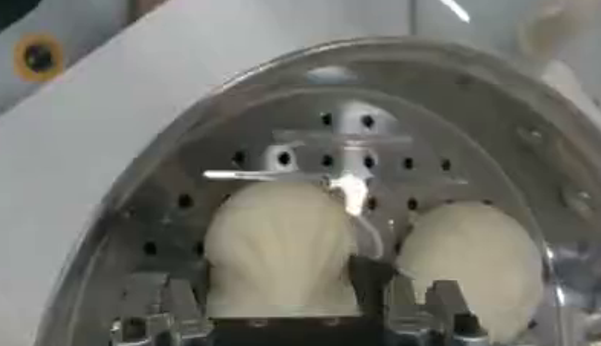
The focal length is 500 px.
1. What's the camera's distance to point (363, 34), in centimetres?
About 45.5 centimetres
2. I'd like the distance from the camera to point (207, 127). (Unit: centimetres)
About 25.0 centimetres
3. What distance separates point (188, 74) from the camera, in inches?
About 15.7 inches
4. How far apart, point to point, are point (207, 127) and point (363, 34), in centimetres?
About 25.2 centimetres
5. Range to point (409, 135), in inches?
About 11.2 inches
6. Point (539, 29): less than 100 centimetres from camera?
Yes
